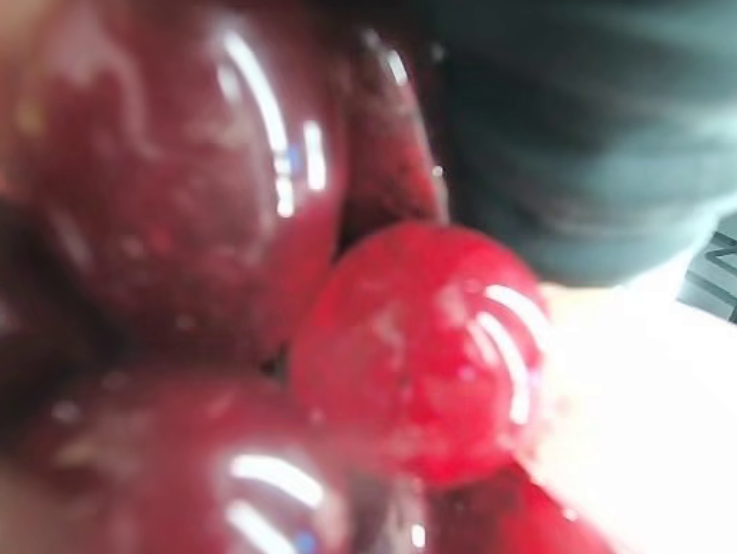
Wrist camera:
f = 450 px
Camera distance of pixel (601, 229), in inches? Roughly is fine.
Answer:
3 inches
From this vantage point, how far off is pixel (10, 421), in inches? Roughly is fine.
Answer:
2 inches
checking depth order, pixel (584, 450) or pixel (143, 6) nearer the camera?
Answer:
Pixel (143, 6)
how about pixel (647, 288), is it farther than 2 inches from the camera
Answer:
Yes
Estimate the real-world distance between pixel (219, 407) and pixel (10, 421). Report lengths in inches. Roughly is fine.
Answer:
1 inch
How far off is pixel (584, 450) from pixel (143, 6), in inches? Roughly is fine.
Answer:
4 inches
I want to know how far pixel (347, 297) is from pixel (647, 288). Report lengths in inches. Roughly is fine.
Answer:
2 inches
